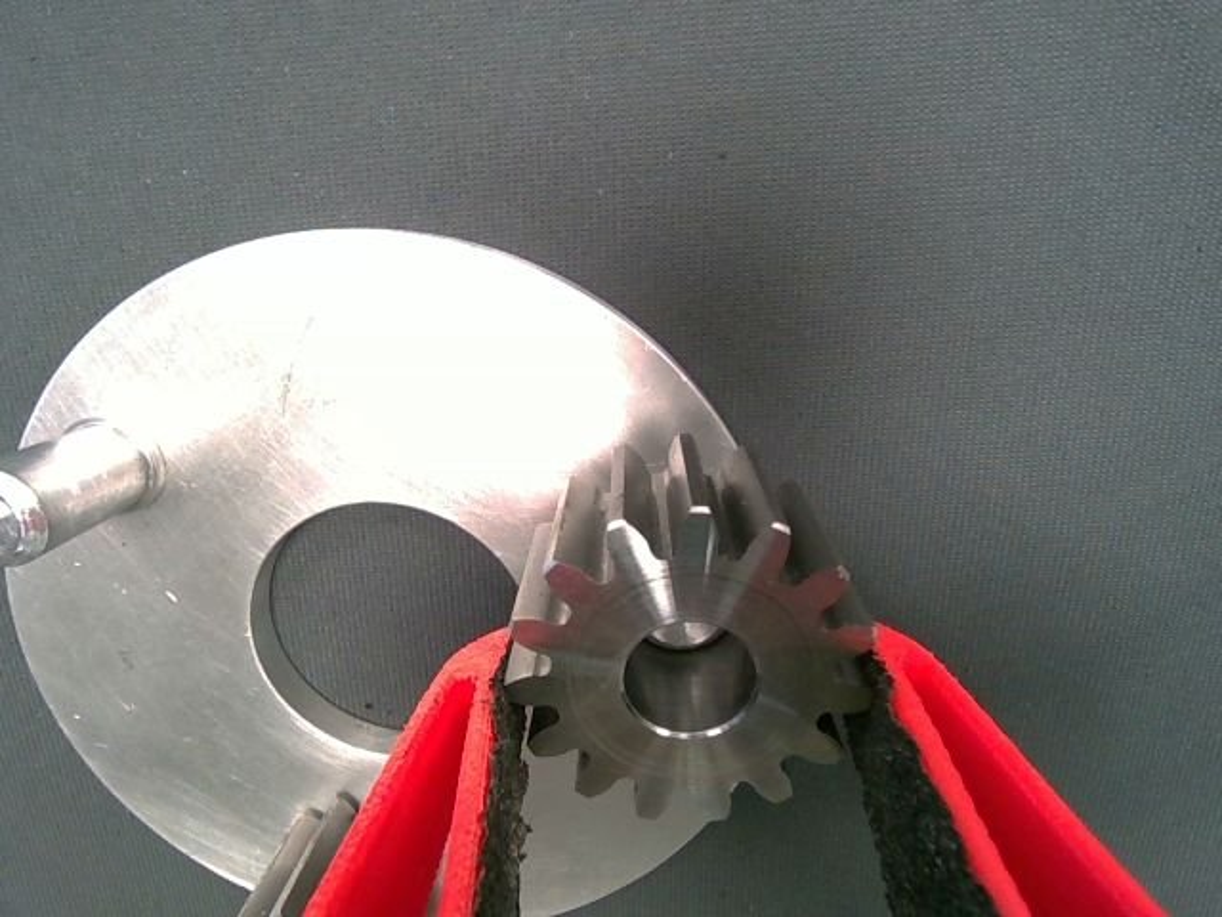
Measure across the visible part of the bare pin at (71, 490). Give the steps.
True size: about 1.4 cm
Opposite edges: (47, 441), (90, 528)
Size in the image = sqrt((90 - 47)^2 + (528 - 441)^2) = 97 px
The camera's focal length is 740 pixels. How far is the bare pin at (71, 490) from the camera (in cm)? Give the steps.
Depth = focal length * true size / size in the image = 740 * 1.4 / 97 = 10.7 cm
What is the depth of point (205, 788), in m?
0.142
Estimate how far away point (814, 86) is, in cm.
10.9
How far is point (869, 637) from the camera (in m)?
0.079
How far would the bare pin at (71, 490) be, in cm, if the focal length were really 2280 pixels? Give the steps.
Depth = focal length * true size / size in the image = 2280 * 1.4 / 97 = 32.9 cm
